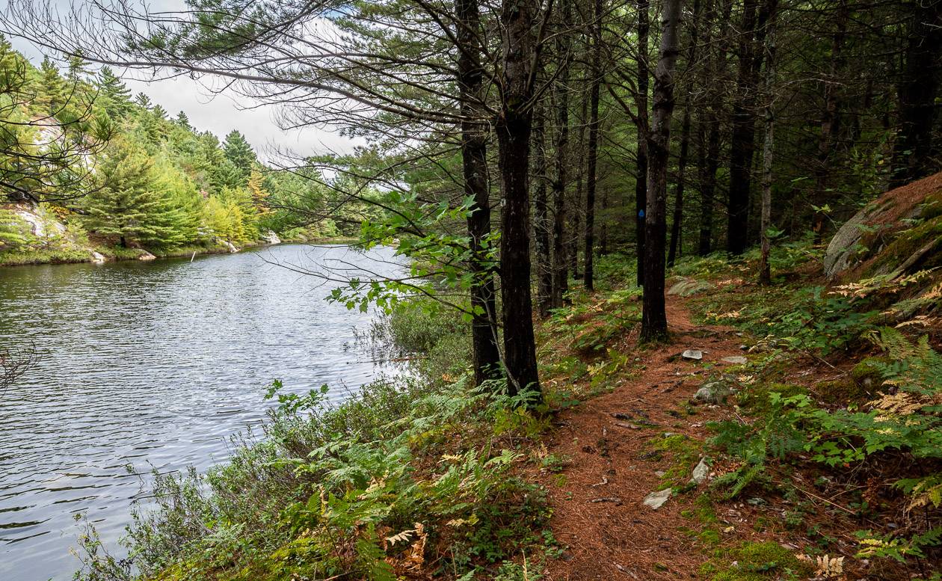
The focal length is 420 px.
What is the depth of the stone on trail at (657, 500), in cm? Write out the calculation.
Edge pixels: (643, 505), (671, 488)
True size ≈ 23.3 cm
Size in the image = √((671 − 643)² + (505 − 488)²) = 33 px
Depth = focal length × true size / size in the image = 420 × 23.3 / 33 = 296.5 cm
